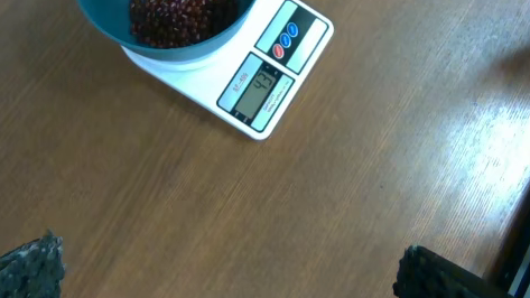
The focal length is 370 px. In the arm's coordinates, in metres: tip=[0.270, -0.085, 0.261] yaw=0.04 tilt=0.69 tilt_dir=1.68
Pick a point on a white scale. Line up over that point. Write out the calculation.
White scale: pixel (297, 49)
Spot straight below the gripper: (249, 231)
Error right in the image ≈ 0.050 m
Error up in the image ≈ 0.186 m
Image right, in the arm's axes = (cos(yaw), sin(yaw)) = (cos(0.04), sin(0.04)) = (0.999, 0.040)
Image up, in the arm's axes = (-sin(yaw), cos(yaw)) = (-0.040, 0.999)
Move = error right · image right + error up · image up = 0.050 · (0.999, 0.040) + 0.186 · (-0.040, 0.999) = (0.043, 0.188) m
New position = tip + move = (0.270, -0.085) + (0.043, 0.188) = (0.313, 0.103) m
Length of the move = √(0.043² + 0.188²) = 0.193 m
Already lined up (within 0.02 m)? 0.193 ≥ 0.02, so no
